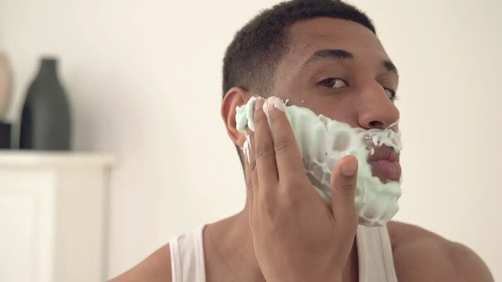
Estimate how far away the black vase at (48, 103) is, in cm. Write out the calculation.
Opposite edges: (45, 57), (45, 150)
True size ≈ 30.6 cm
Size in the image = 150 − 57 = 93 px
Focal length ≈ 410 px
Depth = focal length × true size ÷ size in the image = 410 × 30.6 ÷ 93 = 134.9 cm
